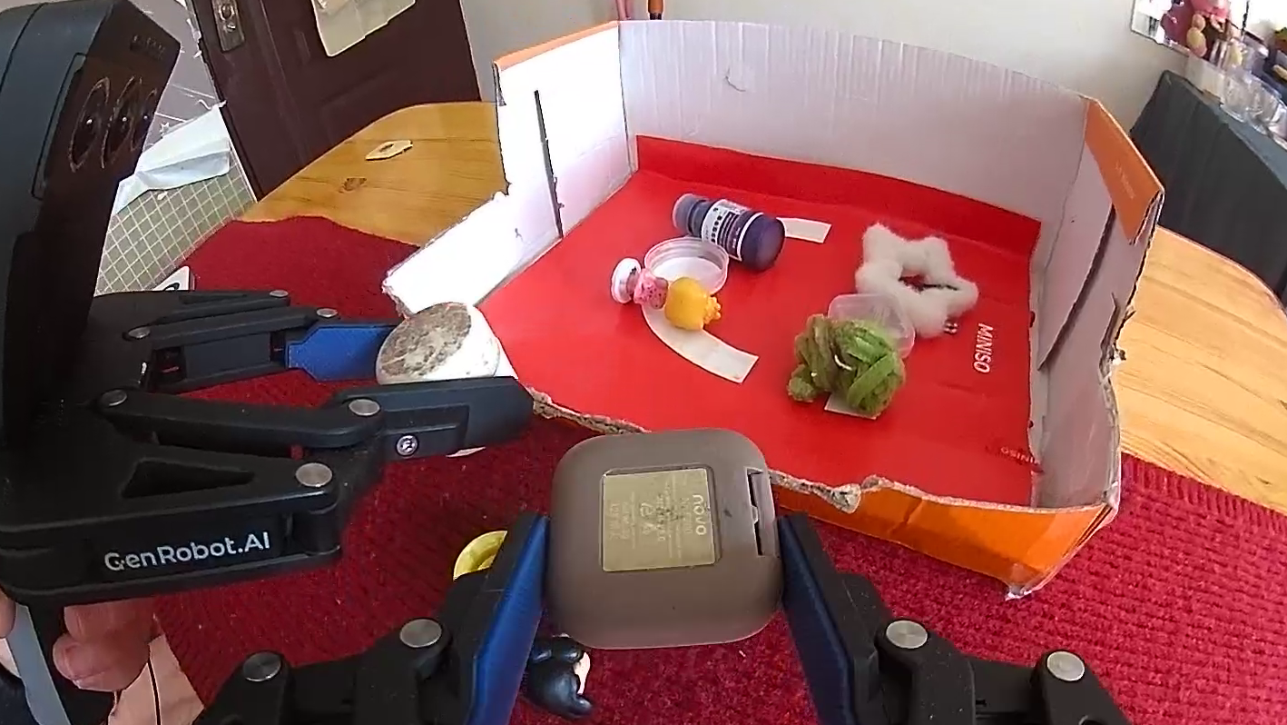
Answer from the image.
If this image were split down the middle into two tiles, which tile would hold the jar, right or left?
Left

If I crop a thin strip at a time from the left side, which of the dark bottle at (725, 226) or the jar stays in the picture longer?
The dark bottle

